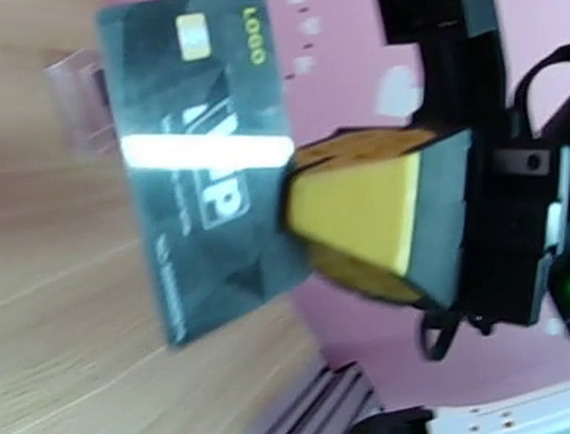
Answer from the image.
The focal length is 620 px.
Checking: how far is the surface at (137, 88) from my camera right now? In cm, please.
14.2
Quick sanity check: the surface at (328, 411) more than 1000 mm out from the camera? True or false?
False
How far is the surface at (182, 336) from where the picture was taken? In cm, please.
15.7
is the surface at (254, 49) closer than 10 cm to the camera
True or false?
False
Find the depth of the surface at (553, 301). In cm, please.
30.4
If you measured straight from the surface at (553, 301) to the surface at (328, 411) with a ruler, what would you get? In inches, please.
16.8
